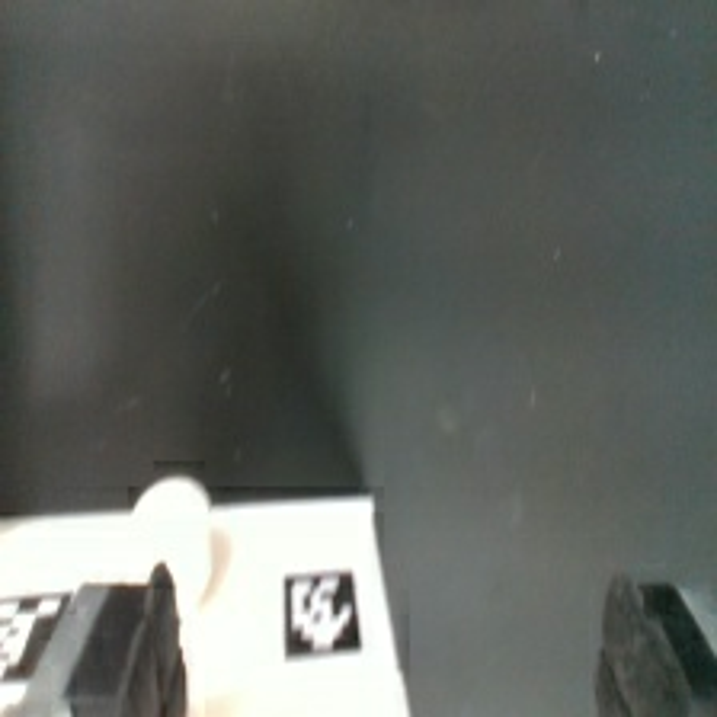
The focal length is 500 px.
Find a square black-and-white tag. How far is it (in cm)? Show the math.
Location: (321, 609)
Opposite edges: (286, 614), (356, 614)
Size in the image = 356 - 286 = 70 px
Actual size ≈ 1.9 cm
Distance from the camera = focal length · actual size / size in the image = 500 · 1.9 / 70 = 13.6 cm
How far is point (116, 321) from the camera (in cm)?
14.2
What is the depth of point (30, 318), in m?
0.139
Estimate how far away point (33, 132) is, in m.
0.129
